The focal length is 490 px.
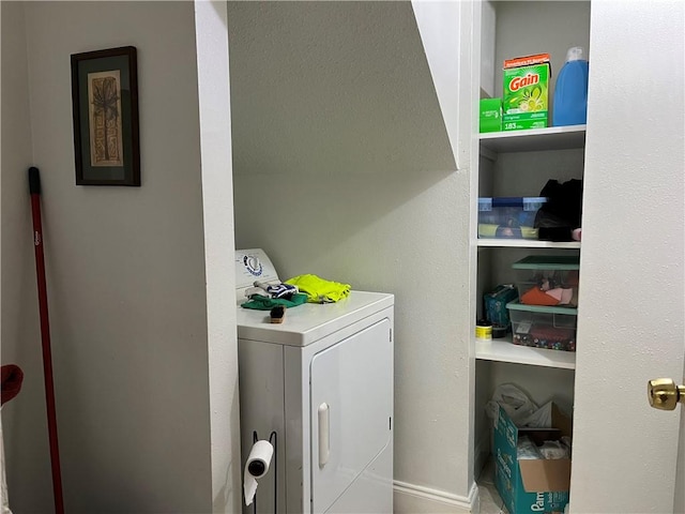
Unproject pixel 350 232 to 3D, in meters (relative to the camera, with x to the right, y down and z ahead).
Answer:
(0.03, -0.10, 2.10)

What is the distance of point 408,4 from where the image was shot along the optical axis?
1.31 meters

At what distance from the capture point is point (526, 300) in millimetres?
2086

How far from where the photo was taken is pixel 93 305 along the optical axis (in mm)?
1389

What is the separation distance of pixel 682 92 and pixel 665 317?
0.73 meters

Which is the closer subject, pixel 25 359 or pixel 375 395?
pixel 25 359

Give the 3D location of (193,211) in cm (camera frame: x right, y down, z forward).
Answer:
(-36, -11, 120)

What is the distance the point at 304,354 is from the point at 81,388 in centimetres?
68

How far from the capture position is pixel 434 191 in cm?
193

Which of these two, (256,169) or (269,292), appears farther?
(256,169)

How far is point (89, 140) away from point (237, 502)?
3.51 feet

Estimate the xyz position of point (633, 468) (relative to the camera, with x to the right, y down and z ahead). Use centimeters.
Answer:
(102, 75, 174)

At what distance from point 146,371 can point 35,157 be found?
2.27 ft

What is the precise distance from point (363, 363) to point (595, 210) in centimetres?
97

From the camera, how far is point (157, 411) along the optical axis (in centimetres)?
133

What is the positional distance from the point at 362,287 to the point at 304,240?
0.33 metres

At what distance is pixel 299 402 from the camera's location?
4.42 feet

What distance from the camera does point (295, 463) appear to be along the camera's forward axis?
4.51ft

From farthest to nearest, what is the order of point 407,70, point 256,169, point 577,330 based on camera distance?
1. point 256,169
2. point 577,330
3. point 407,70

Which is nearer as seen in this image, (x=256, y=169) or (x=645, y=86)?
(x=645, y=86)

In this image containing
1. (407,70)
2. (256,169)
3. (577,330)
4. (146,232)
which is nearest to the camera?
(146,232)

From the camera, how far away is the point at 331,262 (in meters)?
2.15

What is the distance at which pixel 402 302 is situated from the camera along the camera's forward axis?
205 centimetres
